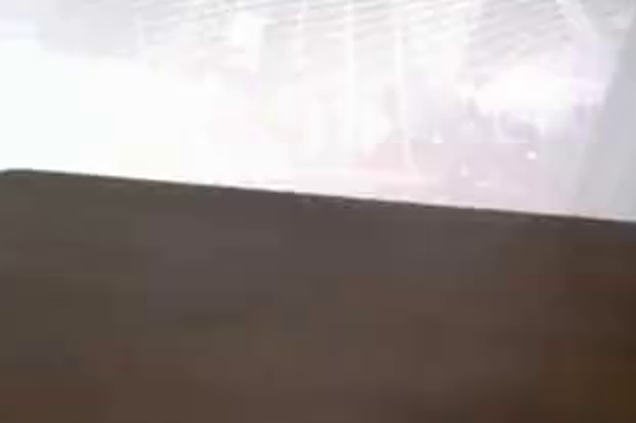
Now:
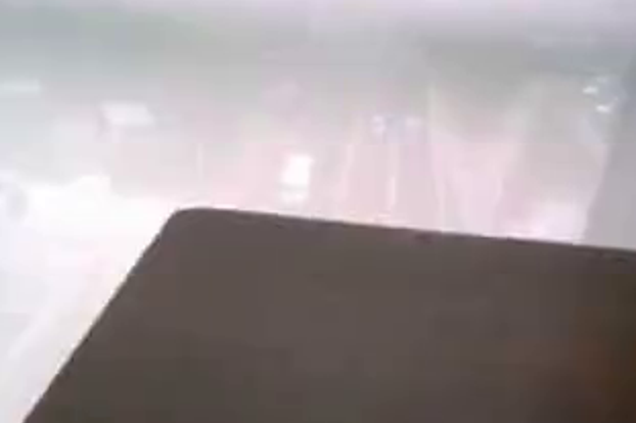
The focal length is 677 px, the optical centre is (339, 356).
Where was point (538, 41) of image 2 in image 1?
out of view
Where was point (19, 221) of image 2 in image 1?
out of view
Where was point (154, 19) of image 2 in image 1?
out of view
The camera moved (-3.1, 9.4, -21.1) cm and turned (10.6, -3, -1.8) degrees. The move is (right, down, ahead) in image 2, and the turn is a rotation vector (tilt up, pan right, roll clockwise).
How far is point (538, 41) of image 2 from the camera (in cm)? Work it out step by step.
Match in image 1: out of view, so can't triangulate
Depth by eye ≈ 63.3 cm
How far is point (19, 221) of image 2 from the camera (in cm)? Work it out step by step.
Match in image 1: out of view, so can't triangulate
Depth by eye ≈ 78.7 cm
